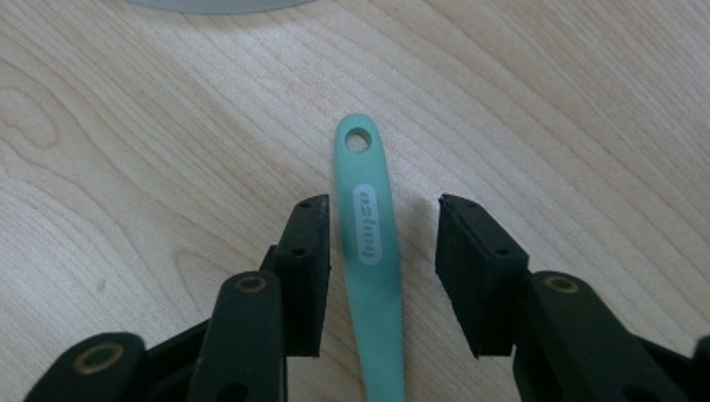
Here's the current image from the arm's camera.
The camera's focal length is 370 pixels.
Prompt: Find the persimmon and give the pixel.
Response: I can't find the persimmon in this picture.

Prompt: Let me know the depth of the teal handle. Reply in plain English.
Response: Its depth is about 4.5 inches.

